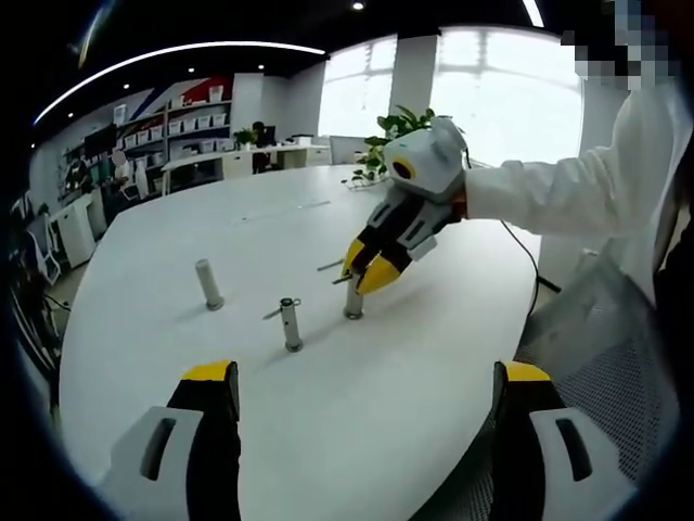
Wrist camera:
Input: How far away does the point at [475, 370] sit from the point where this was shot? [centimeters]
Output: roughly 22 cm
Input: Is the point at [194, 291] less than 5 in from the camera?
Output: no
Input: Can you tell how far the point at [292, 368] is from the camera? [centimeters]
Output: roughly 20 cm
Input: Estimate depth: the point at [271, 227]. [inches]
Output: roughly 19 in
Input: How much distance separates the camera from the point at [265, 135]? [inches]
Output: roughly 120 in
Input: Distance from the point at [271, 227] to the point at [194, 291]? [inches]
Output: roughly 9 in
